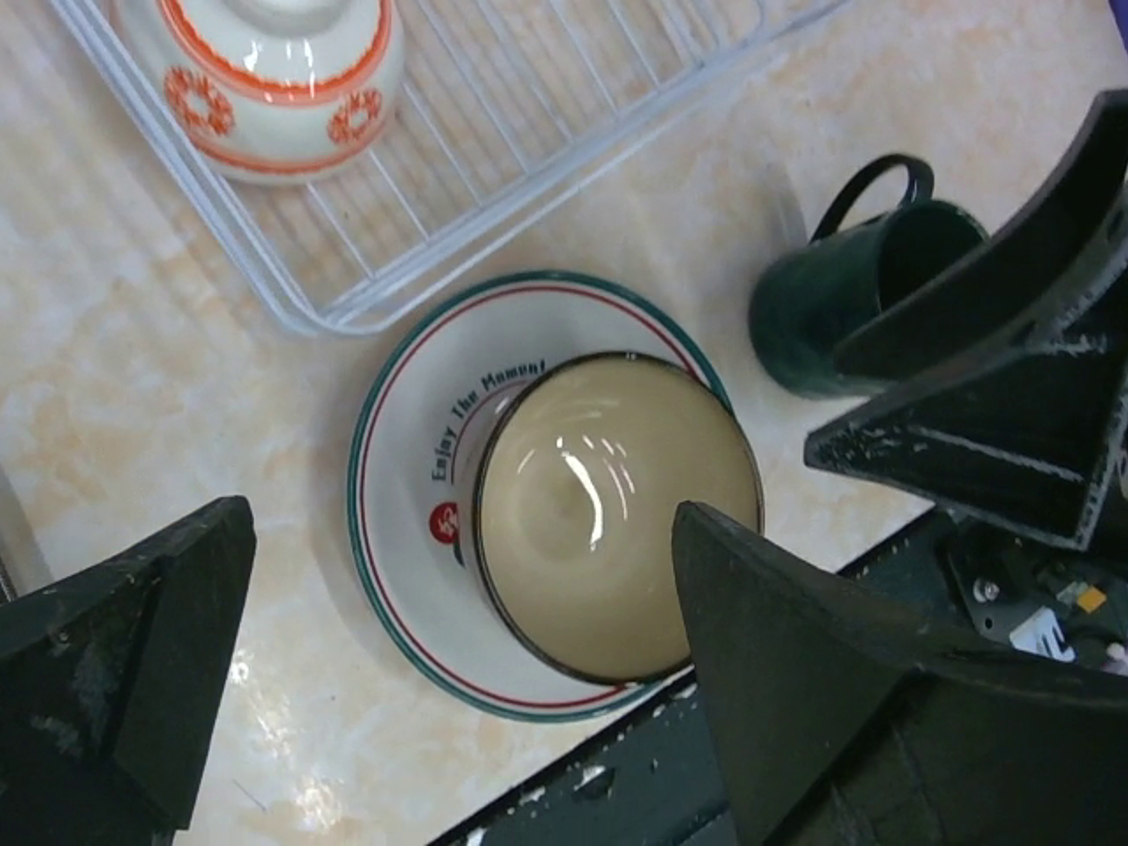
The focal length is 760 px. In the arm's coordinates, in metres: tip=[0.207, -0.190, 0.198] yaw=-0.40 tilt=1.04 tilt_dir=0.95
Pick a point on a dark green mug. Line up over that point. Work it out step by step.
Dark green mug: at (831, 286)
Where the gripper would land: (302, 521)
Error right in the picture ≈ 0.229 m
Error up in the picture ≈ 0.110 m
Picture right, in the arm's axes = (cos(yaw), sin(yaw)) = (cos(-0.40), sin(-0.40)) = (0.921, -0.389)
Picture up, in the arm's axes = (-sin(yaw), cos(yaw)) = (0.389, 0.921)
Move = error right × picture right + error up × picture up = 0.229 × (0.921, -0.389) + 0.110 × (0.389, 0.921) = (0.254, 0.012) m
Goal = tip + move = (0.207, -0.190) + (0.254, 0.012) = (0.461, -0.178) m
Length of the move = √(0.254² + 0.012²) = 0.254 m
Lined up before the move (within 0.02 m)? 0.254 ≥ 0.02, so no
